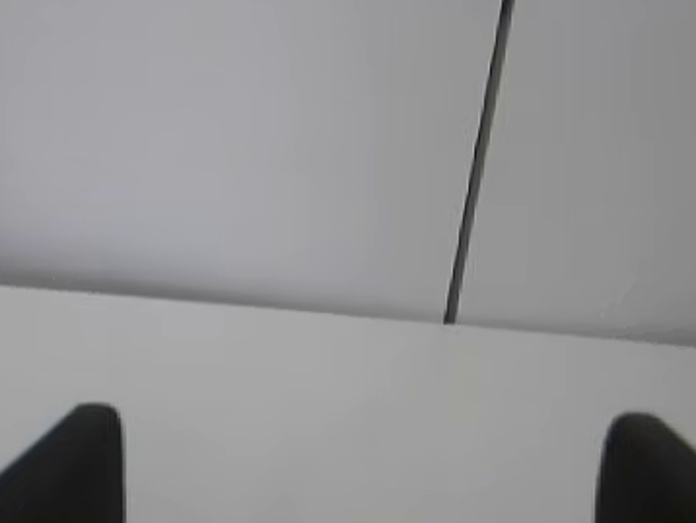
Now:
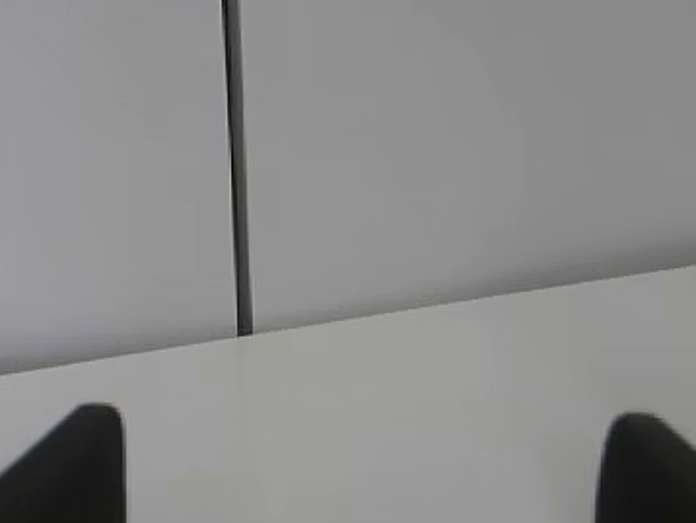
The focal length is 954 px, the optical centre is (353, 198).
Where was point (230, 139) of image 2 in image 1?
[470, 177]
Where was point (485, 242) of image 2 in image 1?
[652, 295]
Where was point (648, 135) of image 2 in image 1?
out of view
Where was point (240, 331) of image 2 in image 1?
[445, 319]
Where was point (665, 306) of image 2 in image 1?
out of view
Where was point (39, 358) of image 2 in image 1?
[299, 303]
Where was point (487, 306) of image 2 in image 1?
[642, 346]
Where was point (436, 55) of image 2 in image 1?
[643, 146]
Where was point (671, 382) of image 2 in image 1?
out of view
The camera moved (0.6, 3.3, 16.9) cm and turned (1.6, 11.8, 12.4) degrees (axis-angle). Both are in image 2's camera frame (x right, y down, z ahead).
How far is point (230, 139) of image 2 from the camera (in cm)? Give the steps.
Same point in image 1: (470, 177)
Lens distortion: small
Without the rotation = (470, 177) rotated by (-1.6, -11.8, -12.4) degrees = (270, 200)
Disparity in y = 200 − 139 = 61 px
Pixels from centre = 200 − 198 = 2 px
Depth = (focal length × move down − pixels from centre × move ahead) ÷ disparity = (954 × 3.3 − 2 × 16.9) ÷ 61 = (3148.2 − 33.8) ÷ 61 = 3114.4 ÷ 61 = 51.1 cm
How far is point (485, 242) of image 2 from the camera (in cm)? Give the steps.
Same point in image 1: (652, 295)
Lens distortion: small
Without the rotation = (652, 295) rotated by (-1.6, -11.8, -12.4) degrees = (464, 274)
Disparity in y = 274 − 242 = 32 px
Pixels from centre = 274 − 198 = 76 px
Depth = (focal length × move down − pixels from centre × move ahead) ÷ disparity = (954 × 3.3 − 76 × 16.9) ÷ 32 = (3148.2 − 1284.4) ÷ 32 = 1863.8 ÷ 32 = 58.2 cm
